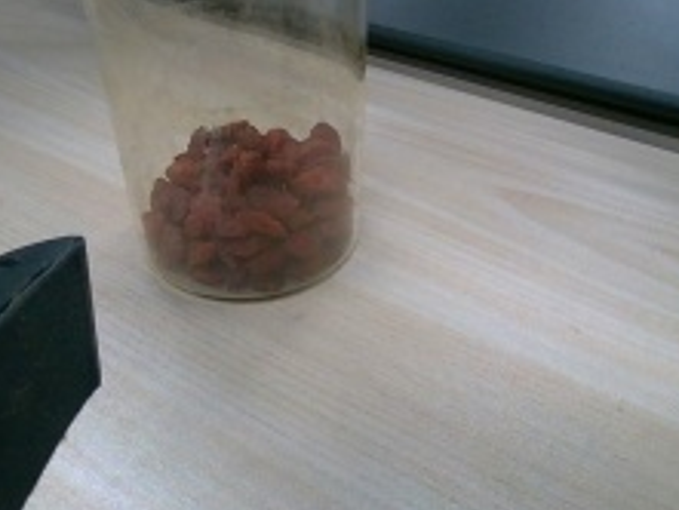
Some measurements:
Need the farther of the surface at x=333, y=35 and the surface at x=99, y=139 from the camera.

The surface at x=99, y=139.

What's the distance to the surface at x=459, y=360 from the camera position?

6.5 inches.

I'm checking: the surface at x=290, y=99 further than 3 inches from the camera? Yes or no?

Yes.

What is the distance between the camera and the surface at x=517, y=437?

5.9 inches.

